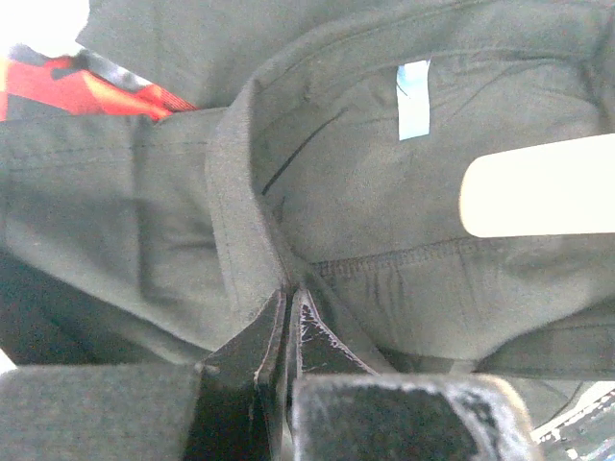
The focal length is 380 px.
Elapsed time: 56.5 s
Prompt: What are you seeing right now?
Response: I see rumpled dark grey fabric with stitched seams and a small pale tag, a cream-coloured rounded object at the right, some red patterned material at the upper left, and dark gripper parts at the bottom.

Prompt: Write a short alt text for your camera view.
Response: Crumpled dark cloth with a small pale tag, seen from above a gripper.

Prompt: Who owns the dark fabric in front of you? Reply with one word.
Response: Unknown

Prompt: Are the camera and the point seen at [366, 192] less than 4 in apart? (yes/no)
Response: No.

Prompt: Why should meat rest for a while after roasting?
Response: Resting helps the meat keep more of its juices when it is cut.

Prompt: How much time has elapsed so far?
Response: 56.5 seconds

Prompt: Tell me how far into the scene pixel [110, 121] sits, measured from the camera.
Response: 6.9 in.

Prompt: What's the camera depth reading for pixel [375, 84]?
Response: 7.3 in.

